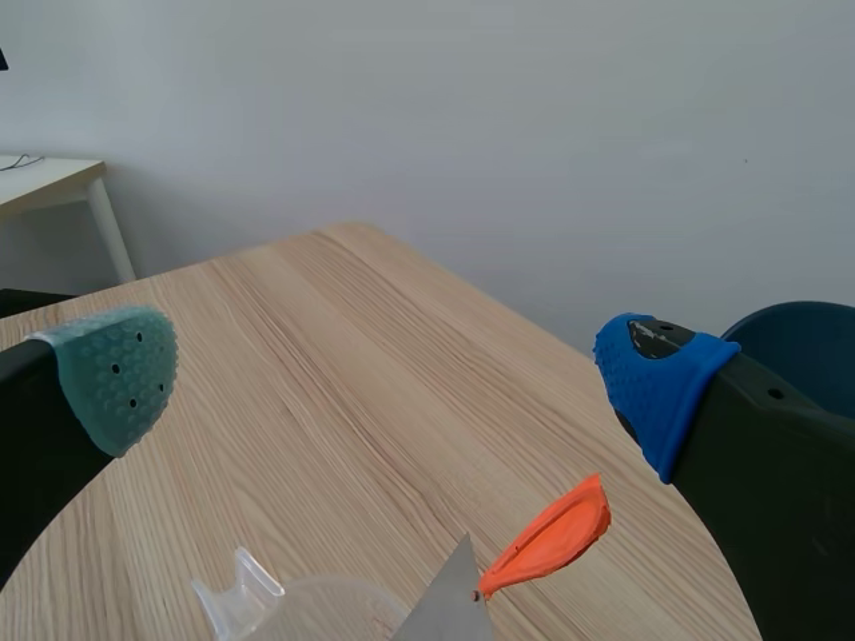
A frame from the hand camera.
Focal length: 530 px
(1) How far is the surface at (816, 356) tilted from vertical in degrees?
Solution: 31°
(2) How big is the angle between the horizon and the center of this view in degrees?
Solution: 35°
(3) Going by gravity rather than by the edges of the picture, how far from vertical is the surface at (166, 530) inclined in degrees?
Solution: 90°
